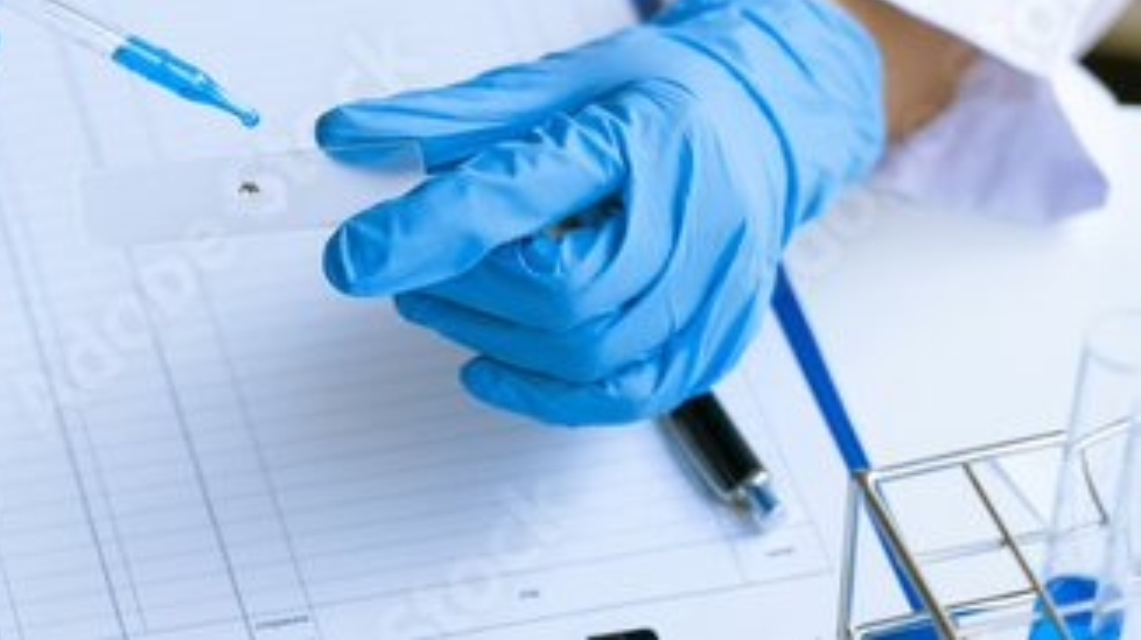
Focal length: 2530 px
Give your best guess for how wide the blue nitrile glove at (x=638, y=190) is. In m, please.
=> 0.087m
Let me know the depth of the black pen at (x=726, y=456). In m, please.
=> 0.609m
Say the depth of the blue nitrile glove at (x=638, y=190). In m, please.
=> 0.595m
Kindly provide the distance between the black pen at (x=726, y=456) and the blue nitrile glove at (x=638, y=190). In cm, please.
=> 7.0cm
